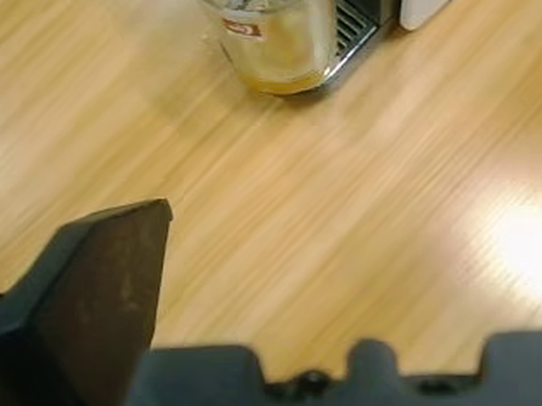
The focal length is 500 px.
From the camera's viewpoint, the farther of point (140, 313) and point (530, 214) is point (530, 214).
Looking at point (432, 349) and point (478, 11), the camera sits closer to point (432, 349).
Taking depth into account, point (478, 11) and point (432, 349) are 0.23 metres apart.
The actual distance between point (140, 313) and point (254, 242) is close to 0.21 metres.
